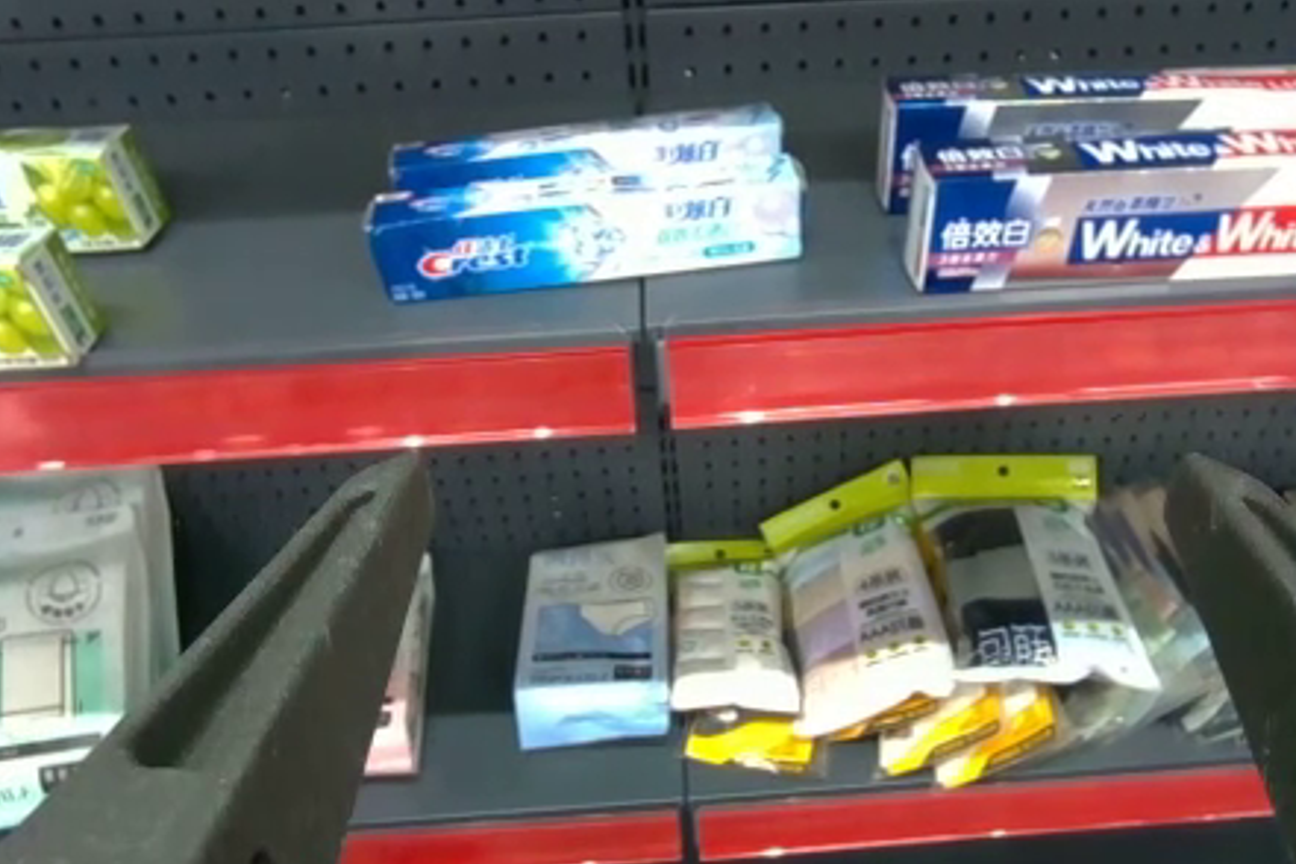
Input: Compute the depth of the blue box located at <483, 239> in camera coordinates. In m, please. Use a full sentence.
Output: The camera sees the blue box located at <483, 239> at a depth of 0.440m.
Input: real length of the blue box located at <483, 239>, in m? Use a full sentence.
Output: In the real world, the longest dimension of the blue box located at <483, 239> is about 0.195m.
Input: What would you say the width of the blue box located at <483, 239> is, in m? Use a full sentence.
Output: The true width of the blue box located at <483, 239> is 0.046m.
